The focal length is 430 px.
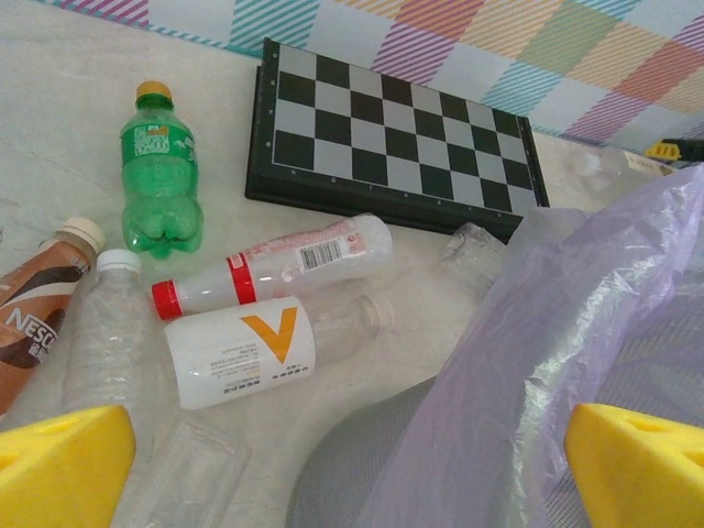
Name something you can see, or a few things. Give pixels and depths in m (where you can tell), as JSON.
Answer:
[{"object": "plastic bottles", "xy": [275, 264], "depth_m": 0.350}, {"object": "white label", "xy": [237, 354], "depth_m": 0.295}, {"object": "checkerboard", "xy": [396, 143], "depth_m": 0.471}, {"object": "brown bottle", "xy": [33, 314], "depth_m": 0.277}, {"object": "bin", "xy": [363, 451]}]

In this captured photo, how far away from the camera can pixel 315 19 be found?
0.485 m

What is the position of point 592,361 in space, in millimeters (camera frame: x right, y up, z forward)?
(60, -23, 105)

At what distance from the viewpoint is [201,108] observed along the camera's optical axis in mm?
447

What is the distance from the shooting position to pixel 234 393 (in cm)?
30.3

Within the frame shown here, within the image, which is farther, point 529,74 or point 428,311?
point 529,74

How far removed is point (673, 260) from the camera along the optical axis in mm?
129

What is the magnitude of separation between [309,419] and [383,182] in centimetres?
24.0

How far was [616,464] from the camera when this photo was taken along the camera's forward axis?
7.7 cm

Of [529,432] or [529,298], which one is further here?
[529,298]

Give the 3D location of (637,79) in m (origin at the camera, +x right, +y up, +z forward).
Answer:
(0.411, 0.262, 0.602)

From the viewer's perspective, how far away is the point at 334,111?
0.456 meters

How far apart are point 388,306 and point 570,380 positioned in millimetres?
278

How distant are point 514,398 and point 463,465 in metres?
0.021

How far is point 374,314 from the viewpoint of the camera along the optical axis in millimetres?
370

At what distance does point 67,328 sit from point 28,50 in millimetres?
277

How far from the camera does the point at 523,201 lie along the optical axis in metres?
0.510

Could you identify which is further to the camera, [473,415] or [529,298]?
[529,298]
